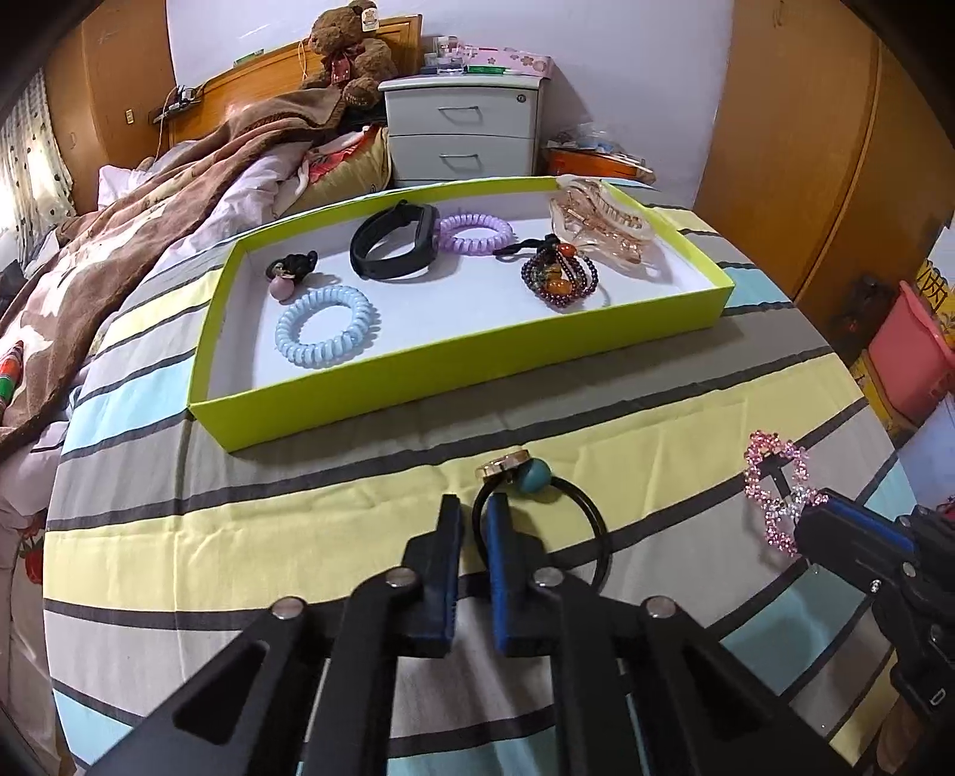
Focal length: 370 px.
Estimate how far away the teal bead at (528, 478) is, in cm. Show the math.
Real size ≈ 1.3 cm
Edge pixels: (516, 486), (548, 467)
Size in the image = sqrt((548 - 516)^2 + (486 - 467)^2) = 37 px
Depth = focal length * real size / size in the image = 370 * 1.3 / 37 = 13.0 cm
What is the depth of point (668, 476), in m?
0.13
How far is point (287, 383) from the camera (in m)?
0.12
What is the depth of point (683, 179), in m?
1.02
